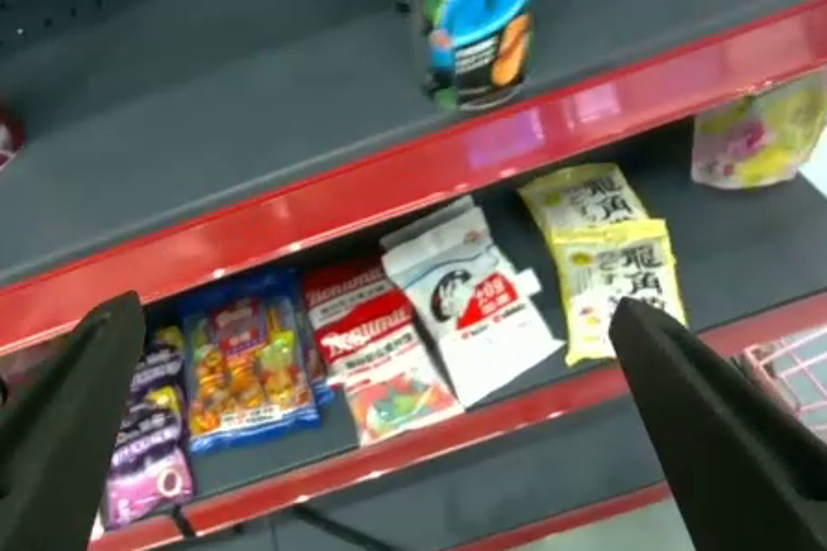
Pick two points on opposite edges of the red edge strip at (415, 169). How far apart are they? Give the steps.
Actual size ≈ 3.9 cm
Opposite edges: (405, 142), (427, 203)
Apparent size = √((427 − 405)² + (203 − 142)²) = 65 px
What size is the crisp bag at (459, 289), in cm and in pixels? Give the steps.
Actual size ≈ 20.7 cm
Opposite edges: (426, 234), (514, 377)
Apparent size = √((514 − 426)² + (377 − 234)²) = 168 px
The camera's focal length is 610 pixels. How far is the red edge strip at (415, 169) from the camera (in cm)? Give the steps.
Depth = focal length × actual size / apparent size = 610 × 3.9 / 65 = 36.6 cm
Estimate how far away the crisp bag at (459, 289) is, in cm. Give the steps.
Depth = focal length × actual size / apparent size = 610 × 20.7 / 168 = 75.2 cm
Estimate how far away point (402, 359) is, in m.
0.72
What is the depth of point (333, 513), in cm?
107.1
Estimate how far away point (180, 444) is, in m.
0.76
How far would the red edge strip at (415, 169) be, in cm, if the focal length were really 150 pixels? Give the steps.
Depth = focal length × actual size / apparent size = 150 × 3.9 / 65 = 9.0 cm
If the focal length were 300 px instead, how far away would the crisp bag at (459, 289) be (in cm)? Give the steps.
Depth = focal length × actual size / apparent size = 300 × 20.7 / 168 = 37.0 cm
